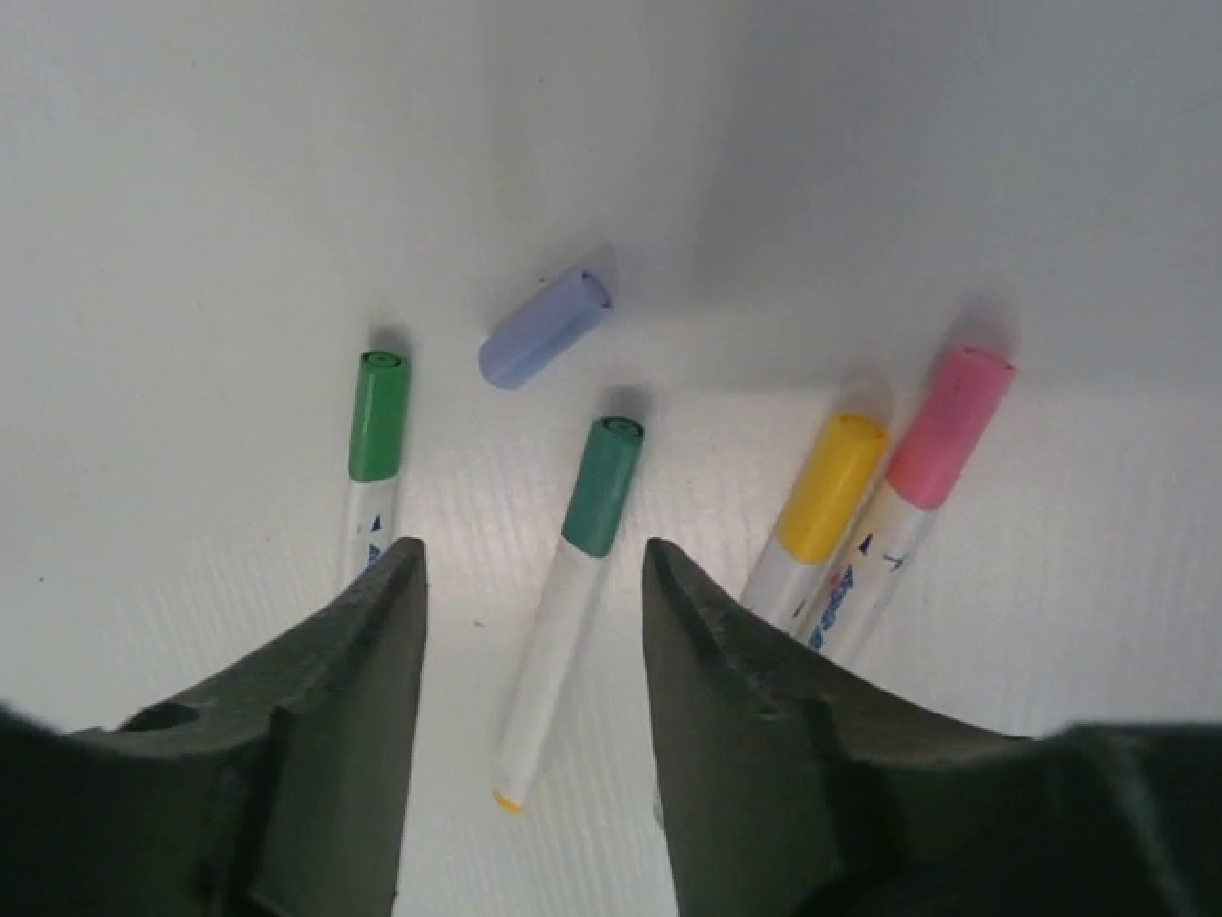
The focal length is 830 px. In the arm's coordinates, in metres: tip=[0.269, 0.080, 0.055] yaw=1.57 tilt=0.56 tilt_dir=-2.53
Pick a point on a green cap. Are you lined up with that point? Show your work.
Green cap: pixel (613, 430)
Where the gripper would land: (594, 467)
Error right in the picture ≈ 0.004 m
Error up in the picture ≈ 0.008 m
Picture right, in the arm's axes = (cos(yaw), sin(yaw)) = (cos(1.57), sin(1.57)) = (0.001, 1.000)
Picture up, in the arm's axes = (-sin(yaw), cos(yaw)) = (-1.000, 0.001)
Move = error right × picture right + error up × picture up = 0.004 × (0.001, 1.000) + 0.008 × (-1.000, 0.001) = (-0.008, 0.004) m
Target = tip + move = (0.269, 0.080) + (-0.008, 0.004) = (0.261, 0.084) m
Length of the move = √((-0.008)² + 0.004²) = 0.009 m
Lined up (within 0.02 m)? 0.009 < 0.02, so yes
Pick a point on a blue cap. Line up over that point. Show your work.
Blue cap: pixel (541, 329)
Where the gripper would land: (594, 467)
Error right in the picture ≈ -0.013 m
Error up in the picture ≈ 0.029 m
Picture right, in the arm's axes = (cos(yaw), sin(yaw)) = (cos(1.57), sin(1.57)) = (0.001, 1.000)
Picture up, in the arm's axes = (-sin(yaw), cos(yaw)) = (-1.000, 0.001)
Move = error right × picture right + error up × picture up = -0.013 × (0.001, 1.000) + 0.029 × (-1.000, 0.001) = (-0.029, -0.013) m
Target = tip + move = (0.269, 0.080) + (-0.029, -0.013) = (0.240, 0.067) m
Length of the move = √((-0.029)² + (-0.013)²) = 0.032 m
Lined up to begin with (within 0.02 m)? 0.032 ≥ 0.02, so no
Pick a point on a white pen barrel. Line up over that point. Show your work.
White pen barrel: pixel (575, 581)
Where the gripper would land: (594, 467)
Error right in the picture ≈ -0.005 m
Error up in the picture ≈ -0.036 m
Picture right, in the arm's axes = (cos(yaw), sin(yaw)) = (cos(1.57), sin(1.57)) = (0.001, 1.000)
Picture up, in the arm's axes = (-sin(yaw), cos(yaw)) = (-1.000, 0.001)
Move = error right × picture right + error up × picture up = -0.005 × (0.001, 1.000) + (-0.036) × (-1.000, 0.001) = (0.036, -0.005) m
Target = tip + move = (0.269, 0.080) + (0.036, -0.005) = (0.305, 0.075) m
Length of the move = √(0.036² + (-0.005)²) = 0.036 m
Lined up to begin with (within 0.02 m)? 0.036 ≥ 0.02, so no
